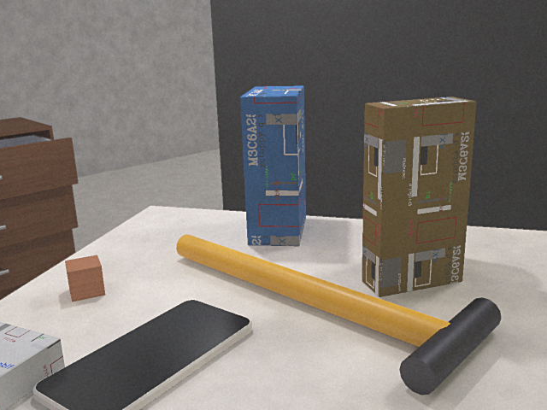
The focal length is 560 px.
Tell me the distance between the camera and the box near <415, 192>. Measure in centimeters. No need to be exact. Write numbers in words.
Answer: Forty-nine centimetres.
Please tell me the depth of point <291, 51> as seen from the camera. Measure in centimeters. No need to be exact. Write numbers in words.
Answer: Ninety-seven centimetres.
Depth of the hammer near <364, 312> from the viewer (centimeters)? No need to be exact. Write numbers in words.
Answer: Forty-five centimetres.
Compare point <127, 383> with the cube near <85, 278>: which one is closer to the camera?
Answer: Point <127, 383>.
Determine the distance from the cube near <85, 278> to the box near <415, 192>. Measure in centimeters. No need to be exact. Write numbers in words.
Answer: Thirty-one centimetres.
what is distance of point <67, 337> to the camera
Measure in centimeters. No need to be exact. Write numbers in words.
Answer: Forty-six centimetres.
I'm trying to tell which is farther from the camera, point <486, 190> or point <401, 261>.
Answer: Point <486, 190>.
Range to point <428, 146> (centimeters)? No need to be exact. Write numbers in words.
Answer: Forty-eight centimetres.
